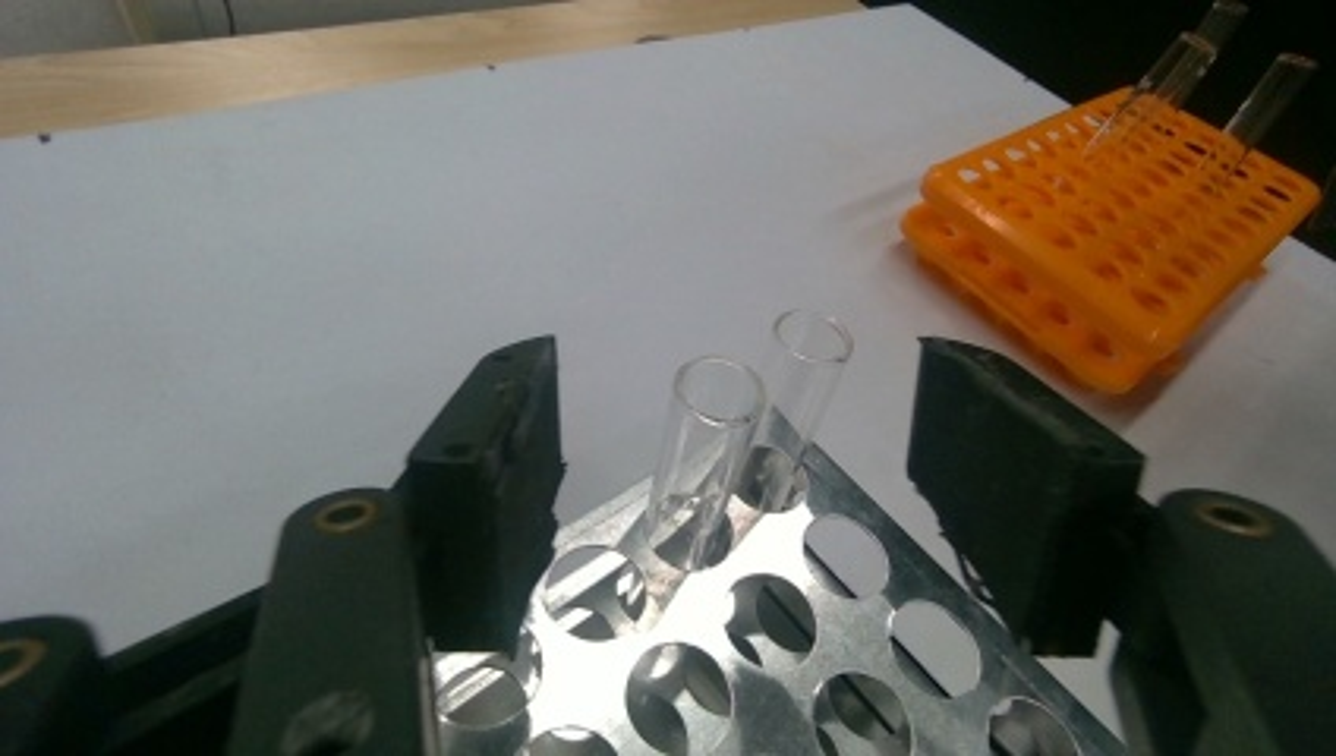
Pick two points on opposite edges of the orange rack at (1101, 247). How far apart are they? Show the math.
Physical size ≈ 12.3 cm
Opposite edges: (1011, 136), (1219, 304)
Size in the image = sqrt((1219 - 1011)^2 + (304 - 136)^2) = 267 px
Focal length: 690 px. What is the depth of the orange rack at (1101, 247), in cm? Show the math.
Depth = focal length * physical size / size in the image = 690 * 12.3 / 267 = 31.8 cm
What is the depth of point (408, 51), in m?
0.41
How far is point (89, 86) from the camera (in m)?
0.33
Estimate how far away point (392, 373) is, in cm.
23.8
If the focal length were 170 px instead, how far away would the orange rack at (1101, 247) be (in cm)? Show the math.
Depth = focal length * physical size / size in the image = 170 * 12.3 / 267 = 7.8 cm
